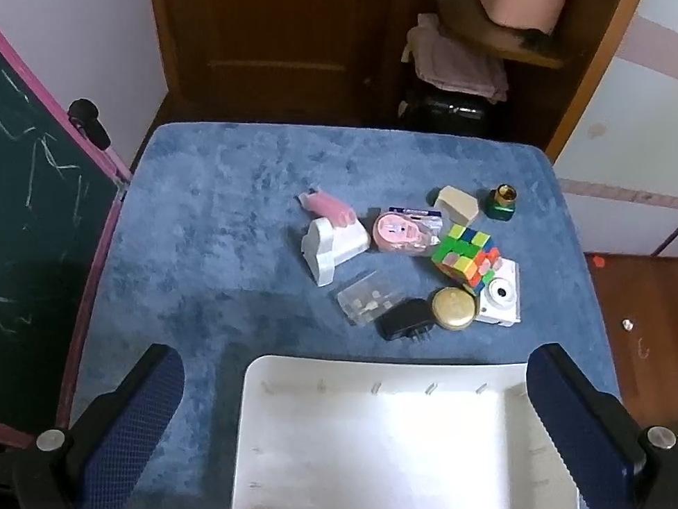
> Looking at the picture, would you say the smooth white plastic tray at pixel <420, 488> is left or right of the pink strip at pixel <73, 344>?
right
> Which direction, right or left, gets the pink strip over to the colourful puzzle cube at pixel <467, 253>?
right
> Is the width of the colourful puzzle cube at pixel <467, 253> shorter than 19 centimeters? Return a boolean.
true
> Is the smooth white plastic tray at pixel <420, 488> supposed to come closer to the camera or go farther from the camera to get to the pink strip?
farther
